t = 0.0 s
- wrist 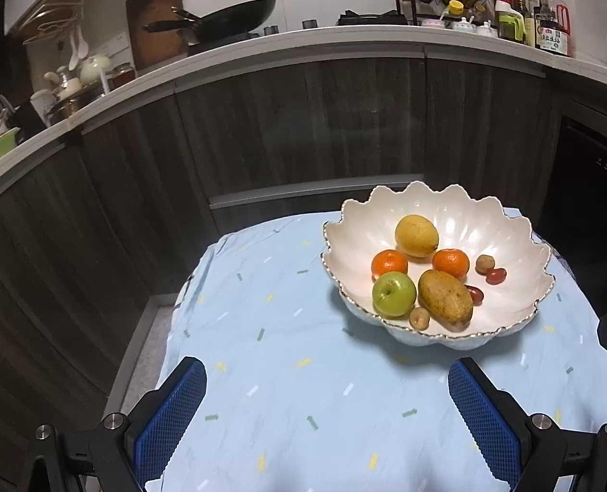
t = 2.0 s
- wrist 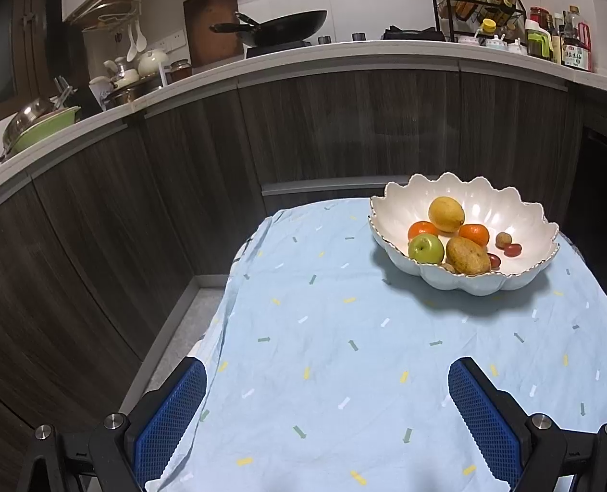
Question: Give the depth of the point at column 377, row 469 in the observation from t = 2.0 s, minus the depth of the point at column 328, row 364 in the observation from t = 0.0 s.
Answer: -0.102m.

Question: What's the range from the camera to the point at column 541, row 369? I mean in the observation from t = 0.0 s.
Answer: About 0.213m.

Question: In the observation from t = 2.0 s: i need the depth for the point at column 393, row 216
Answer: About 0.449m.

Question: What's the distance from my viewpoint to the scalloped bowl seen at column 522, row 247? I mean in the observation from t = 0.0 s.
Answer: About 0.307m.

